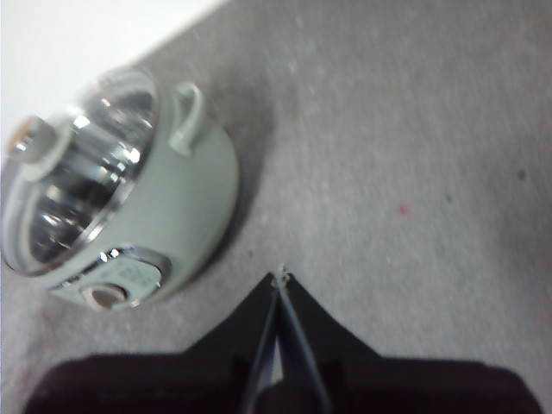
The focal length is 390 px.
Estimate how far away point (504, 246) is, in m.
0.273
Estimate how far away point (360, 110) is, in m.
0.399
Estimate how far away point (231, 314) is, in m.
0.096
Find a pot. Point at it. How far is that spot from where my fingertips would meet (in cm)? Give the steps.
Where the fingertips would meet: at (282, 280), depth ≈ 13.4 cm
Pot: at (164, 215), depth ≈ 35.4 cm
Forward = object depth - fingertip depth = 35.4 - 13.4 = 22.0 cm
Right of the fingertips ≈ -10.8 cm
Down from the fingertips ≈ -1.7 cm
Distance = √(forward² + right² + down²) = √(22.0² + (-10.8)² + (-1.7)²) = 24.6 cm
